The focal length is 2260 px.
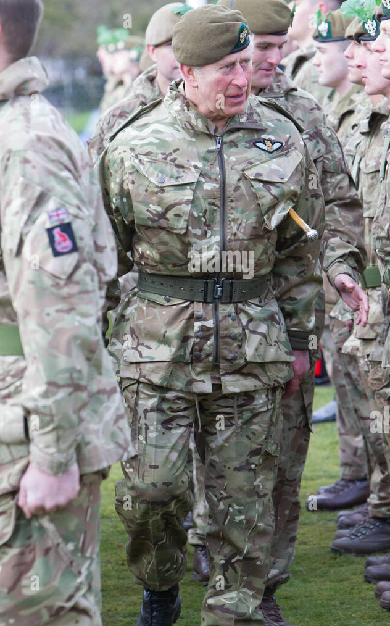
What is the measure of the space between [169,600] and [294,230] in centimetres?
157

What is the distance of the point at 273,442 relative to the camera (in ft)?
28.4

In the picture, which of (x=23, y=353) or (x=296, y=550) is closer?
(x=23, y=353)

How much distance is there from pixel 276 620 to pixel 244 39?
8.66 feet

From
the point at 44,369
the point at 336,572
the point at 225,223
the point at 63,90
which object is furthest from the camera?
the point at 63,90

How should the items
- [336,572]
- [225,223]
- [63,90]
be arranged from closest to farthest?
1. [225,223]
2. [336,572]
3. [63,90]

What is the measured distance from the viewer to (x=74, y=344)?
5.63 metres

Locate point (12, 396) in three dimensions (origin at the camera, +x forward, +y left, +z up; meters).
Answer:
(5.79, 0.47, -0.21)

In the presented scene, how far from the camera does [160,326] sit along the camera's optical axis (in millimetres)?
8339

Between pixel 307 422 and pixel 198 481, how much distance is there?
1.92m

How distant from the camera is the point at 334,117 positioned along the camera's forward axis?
1410 cm

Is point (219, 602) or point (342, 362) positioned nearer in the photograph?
point (219, 602)

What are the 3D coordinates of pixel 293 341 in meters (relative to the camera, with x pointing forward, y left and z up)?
(9.16, -0.40, -0.12)

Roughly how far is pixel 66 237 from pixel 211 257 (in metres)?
2.65

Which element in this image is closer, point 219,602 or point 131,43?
point 219,602

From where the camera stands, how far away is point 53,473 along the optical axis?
561cm

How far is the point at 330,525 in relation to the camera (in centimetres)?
1323

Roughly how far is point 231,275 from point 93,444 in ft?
8.27

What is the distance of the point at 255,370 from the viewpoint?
8.40 m

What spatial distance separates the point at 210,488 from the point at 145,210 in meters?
1.10

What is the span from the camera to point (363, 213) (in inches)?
428

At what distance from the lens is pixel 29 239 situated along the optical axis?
555 centimetres

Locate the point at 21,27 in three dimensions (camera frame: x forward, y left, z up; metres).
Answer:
(5.97, 0.46, 0.76)
